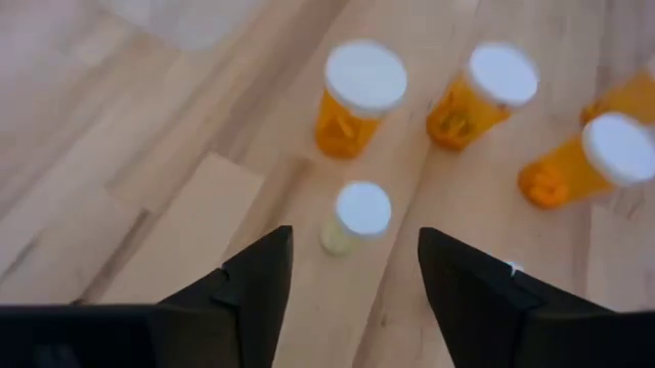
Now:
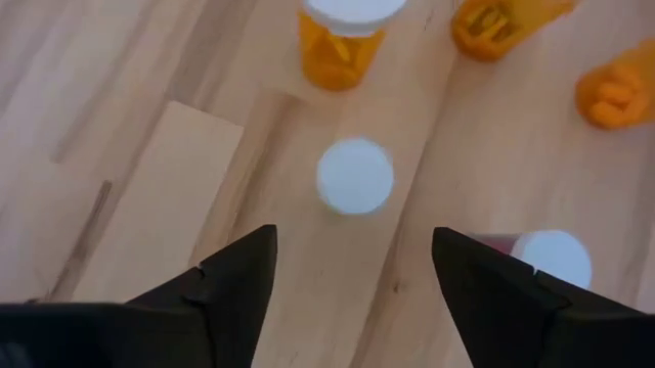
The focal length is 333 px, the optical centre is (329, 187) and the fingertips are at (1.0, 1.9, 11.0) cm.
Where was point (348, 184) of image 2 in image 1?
[359, 213]
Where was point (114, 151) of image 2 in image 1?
[156, 186]
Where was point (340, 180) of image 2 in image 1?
[353, 210]
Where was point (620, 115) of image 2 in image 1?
[550, 197]
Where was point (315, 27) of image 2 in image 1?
[335, 107]
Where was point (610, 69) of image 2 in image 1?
[541, 165]
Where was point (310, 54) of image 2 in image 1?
[324, 130]
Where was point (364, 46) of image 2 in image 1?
[365, 128]
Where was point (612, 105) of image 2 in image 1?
[544, 190]
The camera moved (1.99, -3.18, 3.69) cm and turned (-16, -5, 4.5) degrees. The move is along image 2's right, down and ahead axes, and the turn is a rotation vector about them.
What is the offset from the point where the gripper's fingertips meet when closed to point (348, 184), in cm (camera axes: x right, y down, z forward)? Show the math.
Same point in image 1: (359, 213)
Lens distortion: small
Without the rotation = (359, 213) rotated by (16, 5, -4.5) degrees = (388, 115)
Shift in y = 115 - 184 = -69 px
Pixels from centre = 115 - 187 = -72 px
Depth = (focal length * move down - pixels from centre * move ahead) / shift = (333 * (-3.18) - (-72) * 3.69) / (-69) = (-1058.94 - (-265.68)) / (-69) = -793.26 / (-69) = 11.5 cm
Right of the camera = (x - centre x) * depth / focal length = (348 - 329) * 11.5 / 333 = 0.7 cm
Down from the camera = (y - centre y) * depth / focal length = (184 - 187) * 11.5 / 333 = -0.1 cm
From the fingertips = (right, down, depth) - fingertips = (0.7, -0.1, 11.5) - (1.0, 1.9, 11.0) = (-0.3, -2.0, 0.5) cm
Between the fingers? maybe
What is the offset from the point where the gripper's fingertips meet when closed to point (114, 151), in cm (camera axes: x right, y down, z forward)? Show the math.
Same point in image 1: (156, 186)
Lens distortion: small
Without the rotation = (156, 186) rotated by (16, 5, -4.5) degrees = (183, 105)
Shift in x = 183 - 114 = 69 px
Pixels from centre = 183 - 329 = -146 px
Depth = (focal length * move right - pixels from centre * move ahead) / shift = (333 * 1.99 - (-146) * 3.69) / 69 = (662.67 - (-538.74)) / 69 = 1201.41 / 69 = 17.4 cm
Right of the camera ≈ -11.4 cm
Down from the camera ≈ -1.9 cm
From the fingertips = (right, down, depth) - fingertips = (-11.4, -1.9, 17.4) - (1.0, 1.9, 11.0) = (-12.4, -3.8, 6.4) cm
Between the fingers? no
